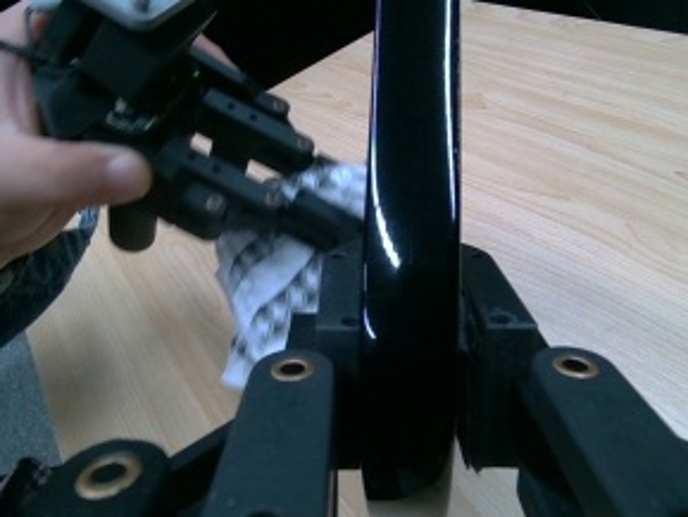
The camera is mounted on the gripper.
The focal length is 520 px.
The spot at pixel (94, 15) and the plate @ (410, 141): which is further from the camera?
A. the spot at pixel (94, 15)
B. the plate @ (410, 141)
A. the spot at pixel (94, 15)
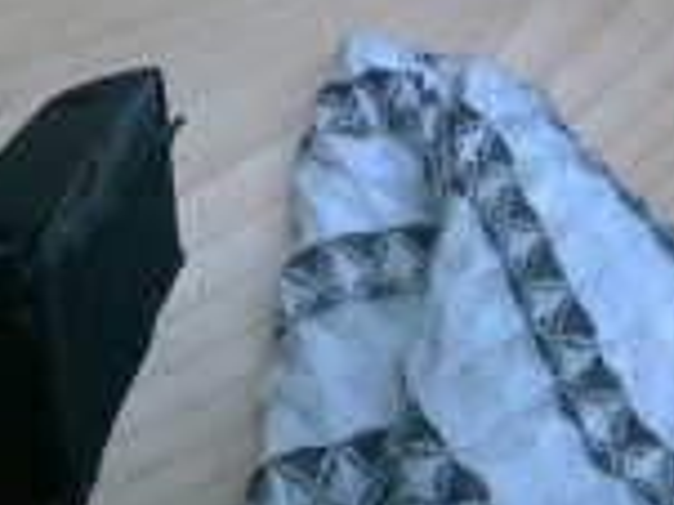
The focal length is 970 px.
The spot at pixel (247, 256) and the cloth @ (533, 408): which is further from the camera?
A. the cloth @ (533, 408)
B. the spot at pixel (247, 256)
B. the spot at pixel (247, 256)
